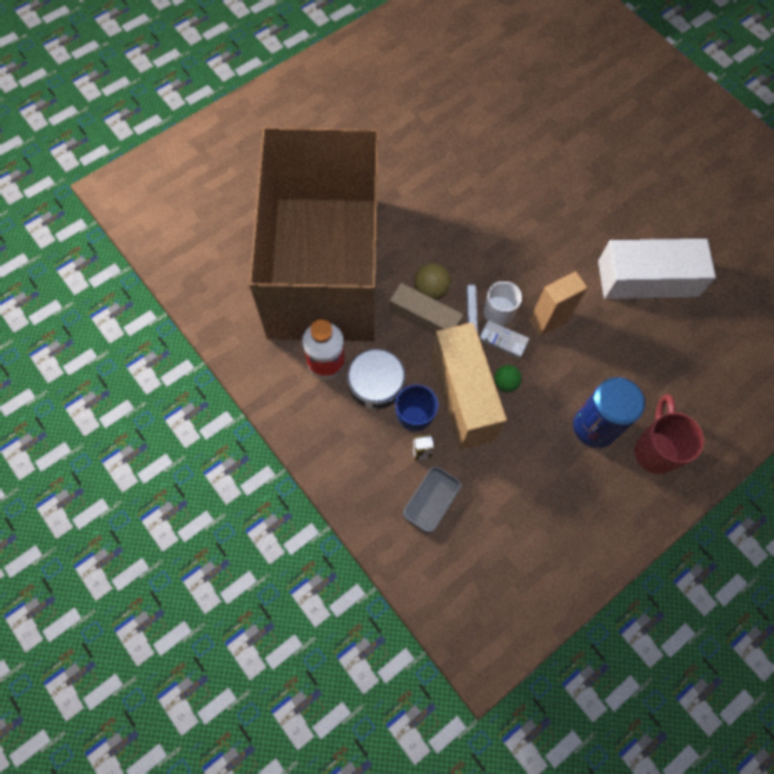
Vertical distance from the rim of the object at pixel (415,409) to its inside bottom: 0.064 meters
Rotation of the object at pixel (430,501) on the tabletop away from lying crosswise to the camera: 57 degrees
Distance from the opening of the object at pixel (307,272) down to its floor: 0.170 meters
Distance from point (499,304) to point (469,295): 0.053 meters
